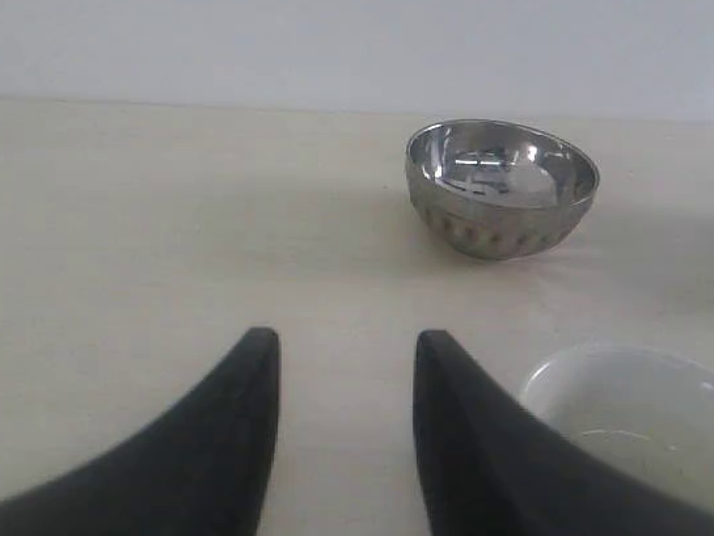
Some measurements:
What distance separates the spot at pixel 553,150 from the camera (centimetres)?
51.2 cm.
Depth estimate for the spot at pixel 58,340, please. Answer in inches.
14.9 in.
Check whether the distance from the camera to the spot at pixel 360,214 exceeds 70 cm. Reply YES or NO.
NO.
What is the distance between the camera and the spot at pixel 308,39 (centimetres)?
63.0 cm.
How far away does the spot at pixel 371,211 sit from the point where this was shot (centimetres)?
50.9 cm.
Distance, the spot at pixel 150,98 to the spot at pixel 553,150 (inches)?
16.3 in.
